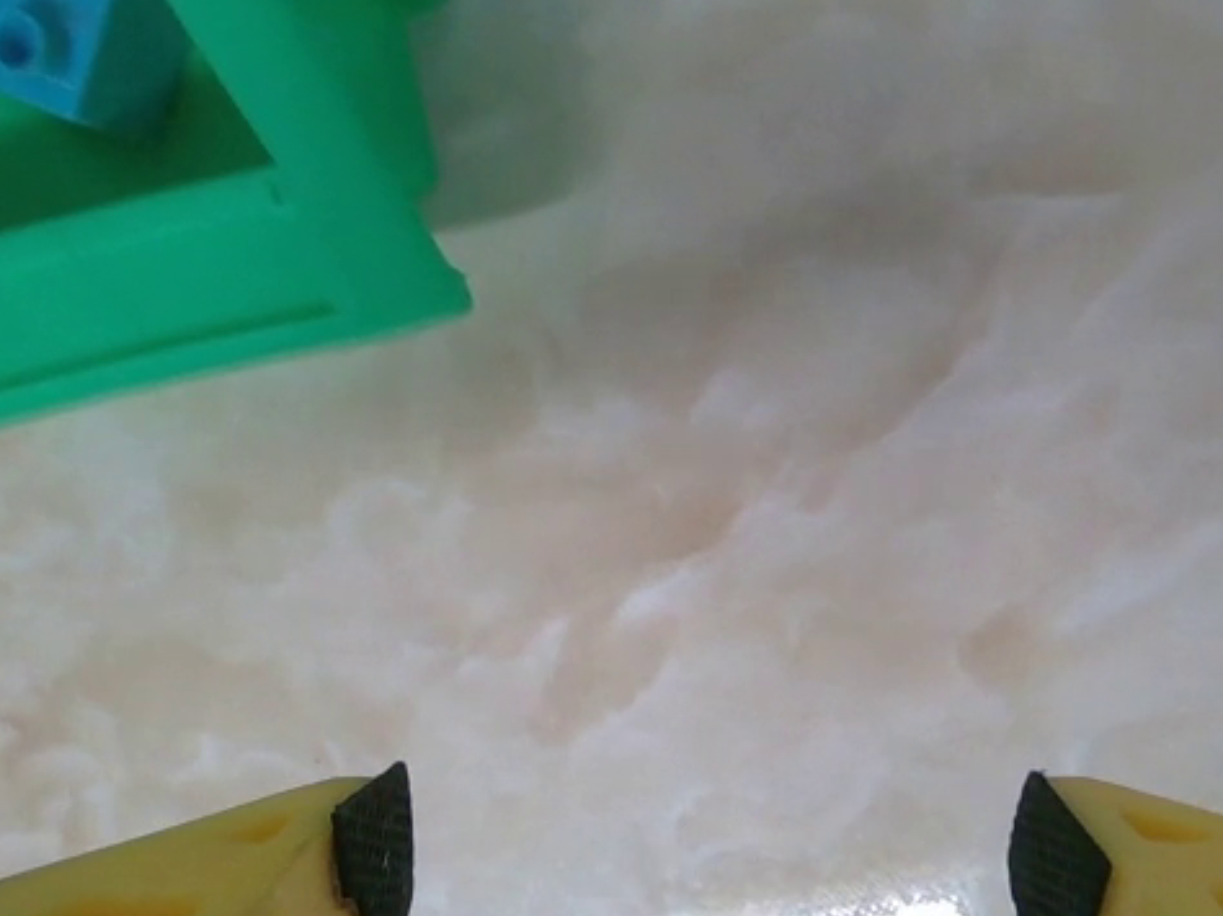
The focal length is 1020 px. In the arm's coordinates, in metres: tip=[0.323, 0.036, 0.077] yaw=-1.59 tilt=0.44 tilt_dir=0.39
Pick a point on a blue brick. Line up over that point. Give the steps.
Blue brick: pixel (27, 1)
Where the gripper would land: (785, 646)
Error right in the image: about -0.110 m
Error up in the image: about 0.099 m
Image right, in the arm's axes = (cos(yaw), sin(yaw)) = (cos(-1.59), sin(-1.59)) = (-0.019, -1.000)
Image up, in the arm's axes = (-sin(yaw), cos(yaw)) = (1.000, -0.019)
Move = error right * image right + error up * image up = -0.110 * (-0.019, -1.000) + 0.099 * (1.000, -0.019) = (0.101, 0.108) m
Goal = tip + move = (0.323, 0.036) + (0.101, 0.108) = (0.424, 0.144) m
Distance to move = sqrt(0.101^2 + 0.108^2) = 0.148 m
Lined up before the move (within 0.02 m)? 0.148 >= 0.02, so no
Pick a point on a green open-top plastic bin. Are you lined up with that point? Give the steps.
Green open-top plastic bin: pixel (63, 264)
Where the gripper would land: (785, 646)
Error right in the image: about -0.087 m
Error up in the image: about 0.057 m
Image right, in the arm's axes = (cos(yaw), sin(yaw)) = (cos(-1.59), sin(-1.59)) = (-0.019, -1.000)
Image up, in the arm's axes = (-sin(yaw), cos(yaw)) = (1.000, -0.019)
Move = error right * image right + error up * image up = -0.087 * (-0.019, -1.000) + 0.057 * (1.000, -0.019) = (0.059, 0.086) m
Goal = tip + move = (0.323, 0.036) + (0.059, 0.086) = (0.382, 0.122) m
Distance to move = sqrt(0.059^2 + 0.086^2) = 0.104 m
Lined up (within 0.02 m)? 0.104 >= 0.02, so no
